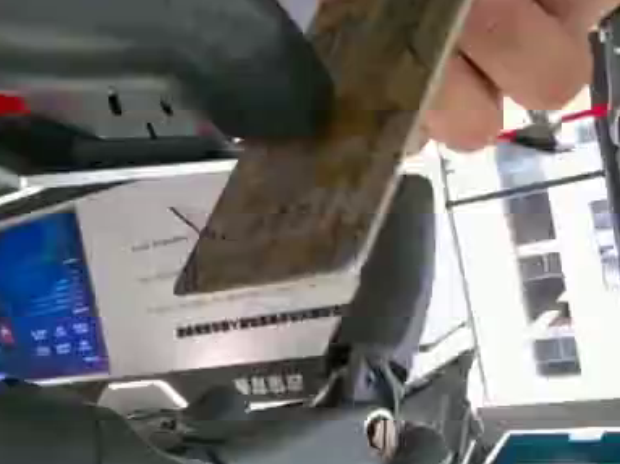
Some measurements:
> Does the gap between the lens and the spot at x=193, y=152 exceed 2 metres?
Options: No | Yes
No
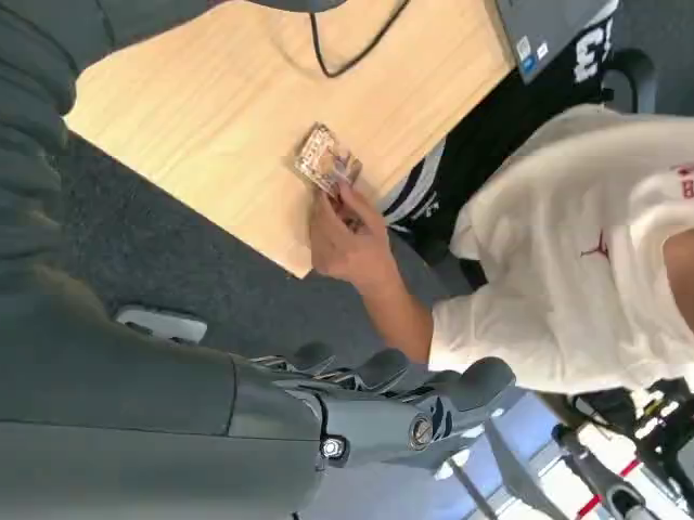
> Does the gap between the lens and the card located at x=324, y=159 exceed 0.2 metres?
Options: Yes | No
Yes
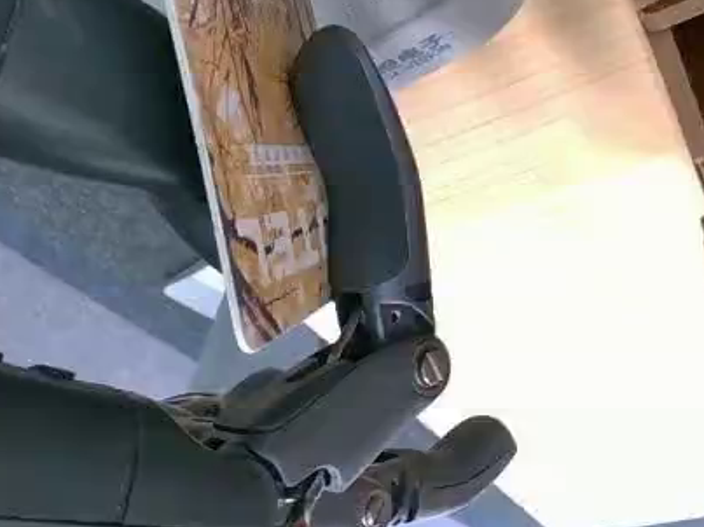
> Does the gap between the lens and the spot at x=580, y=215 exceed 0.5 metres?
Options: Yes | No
No
